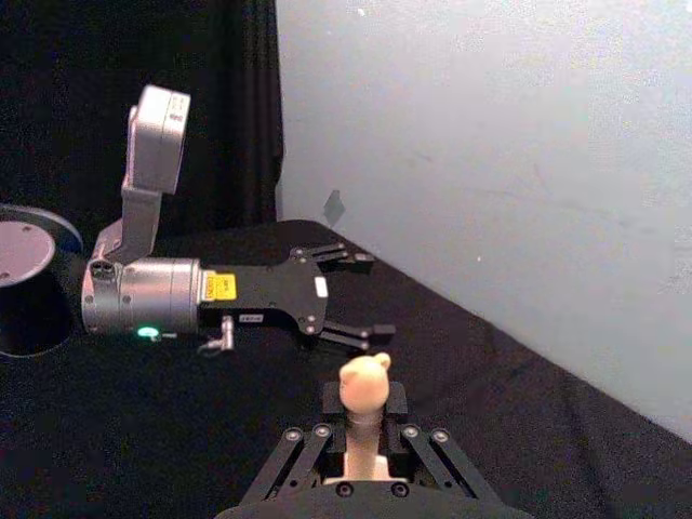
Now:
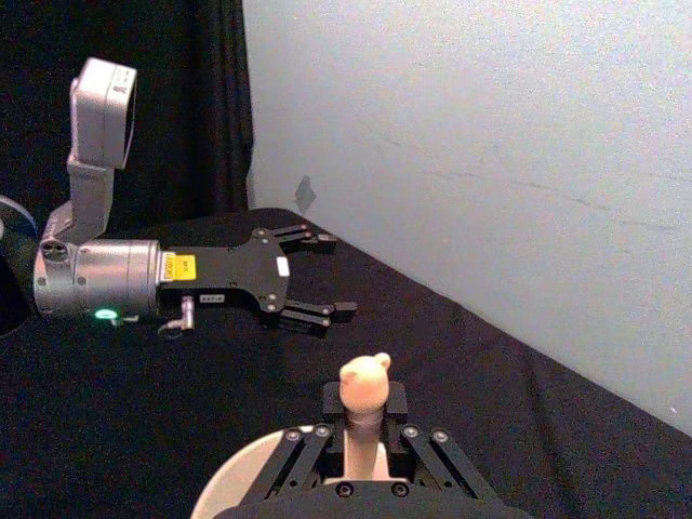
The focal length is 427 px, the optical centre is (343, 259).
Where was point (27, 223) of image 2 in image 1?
[74, 239]
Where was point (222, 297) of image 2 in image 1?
[260, 317]
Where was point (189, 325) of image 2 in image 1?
[229, 346]
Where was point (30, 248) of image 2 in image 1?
[77, 263]
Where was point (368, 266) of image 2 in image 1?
[398, 281]
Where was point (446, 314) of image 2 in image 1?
[478, 333]
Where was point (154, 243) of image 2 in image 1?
[195, 262]
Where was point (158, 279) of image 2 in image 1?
[199, 298]
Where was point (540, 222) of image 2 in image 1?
[579, 243]
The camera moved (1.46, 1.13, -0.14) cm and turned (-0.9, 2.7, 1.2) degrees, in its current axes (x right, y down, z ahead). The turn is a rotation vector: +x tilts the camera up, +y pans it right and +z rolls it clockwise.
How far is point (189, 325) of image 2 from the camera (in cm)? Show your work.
In image 1: (229, 346)
Lens distortion: small
Without the rotation = (229, 346) rotated by (0.9, -2.7, -1.2) degrees = (209, 343)
Disparity in x = 209 − 189 = 20 px
Pixels from centre = 209 − 343 = -134 px
Depth = (focal length × move right − pixels from centre × move ahead) / disparity = (427 × 1.46 − (-134) × (-0.14)) / 20 = (623.42 − 18.76) / 20 = 604.66 / 20 = 30.2 cm
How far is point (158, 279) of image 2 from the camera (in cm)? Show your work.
In image 1: (199, 298)
Lens distortion: small
Without the rotation = (199, 298) rotated by (0.9, -2.7, -1.2) degrees = (177, 295)
Disparity in x = 177 − 158 = 19 px
Pixels from centre = 177 − 343 = -166 px
Depth = (focal length × move right − pixels from centre × move ahead) / disparity = (427 × 1.46 − (-166) × (-0.14)) / 19 = (623.42 − 23.24) / 19 = 600.18 / 19 = 31.6 cm
